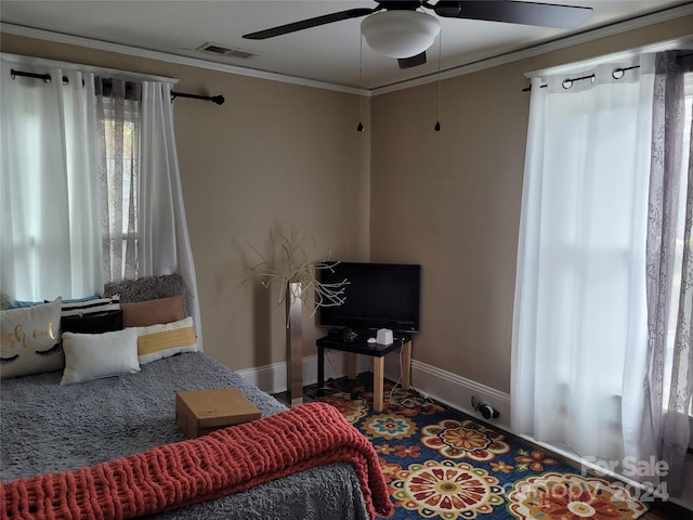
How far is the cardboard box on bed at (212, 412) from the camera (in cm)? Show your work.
Edges: (177, 425), (252, 402)
Actual span ≈ 30.1 cm
Apparent span = √((252 - 177)² + (425 - 402)²) = 78 px
Focal length ≈ 530 px
Depth = focal length · actual span / apparent span = 530 · 30.1 / 78 = 204.5 cm
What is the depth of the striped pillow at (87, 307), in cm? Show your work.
Edges: (60, 310), (120, 303)
Actual span ≈ 34.2 cm
Apparent span = √((120 - 60)² + (310 - 303)²) = 60 px
Depth = focal length · actual span / apparent span = 530 · 34.2 / 60 = 302.1 cm
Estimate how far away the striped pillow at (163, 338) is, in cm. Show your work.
Edges: (137, 347), (196, 334)
Actual span ≈ 35.0 cm
Apparent span = √((196 - 137)² + (347 - 334)²) = 60 px
Depth = focal length · actual span / apparent span = 530 · 35.0 / 60 = 309.2 cm
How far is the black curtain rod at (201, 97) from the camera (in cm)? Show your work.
Edges: (170, 96), (225, 100)
Actual span ≈ 37.0 cm
Apparent span = √((225 - 170)² + (100 - 96)²) = 55 px
Depth = focal length · actual span / apparent span = 530 · 37.0 / 55 = 356.5 cm
